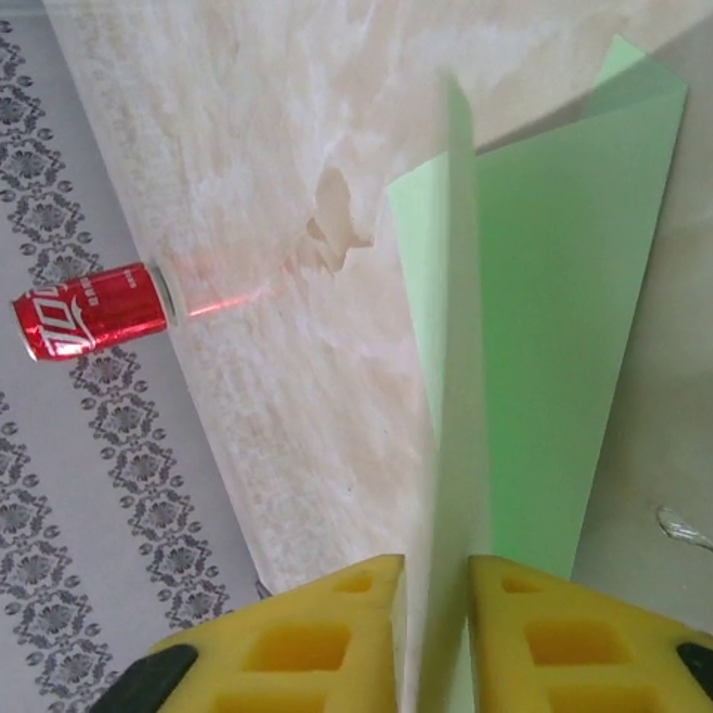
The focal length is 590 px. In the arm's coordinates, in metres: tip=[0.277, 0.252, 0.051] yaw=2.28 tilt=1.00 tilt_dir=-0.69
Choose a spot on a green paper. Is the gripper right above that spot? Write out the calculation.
Green paper: pixel (553, 342)
Spot straight below the gripper: (613, 481)
Gap right in the picture: about -0.016 m
Gap up in the picture: about 0.024 m
Picture right, in the arm's axes = (cos(yaw), sin(yaw)) = (cos(2.28), sin(2.28)) = (-0.651, 0.759)
Picture up, in the arm's axes = (-sin(yaw), cos(yaw)) = (-0.759, -0.651)
Move = gap right * picture right + gap up * picture up = -0.016 * (-0.651, 0.759) + 0.024 * (-0.759, -0.651) = (-0.008, -0.028) m
Goal = tip + move = (0.277, 0.252) + (-0.008, -0.028) = (0.269, 0.224) m
Length of the move = sqrt((-0.008)^2 + (-0.028)^2) = 0.029 m
Lined up (within 0.02 m)? 0.029 >= 0.02, so no
